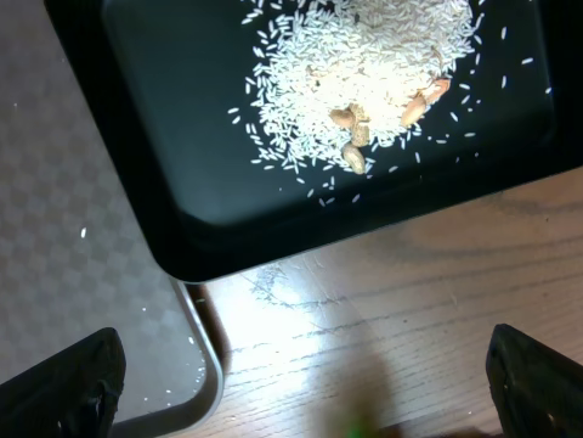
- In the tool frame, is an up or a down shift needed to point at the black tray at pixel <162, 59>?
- Up.
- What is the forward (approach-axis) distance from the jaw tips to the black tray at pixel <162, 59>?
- 184 millimeters.
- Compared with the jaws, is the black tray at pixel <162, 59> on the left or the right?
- Left.
